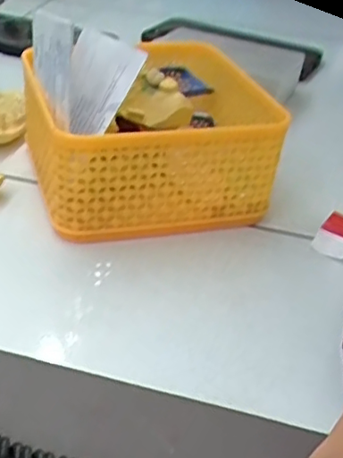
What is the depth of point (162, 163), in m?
0.348
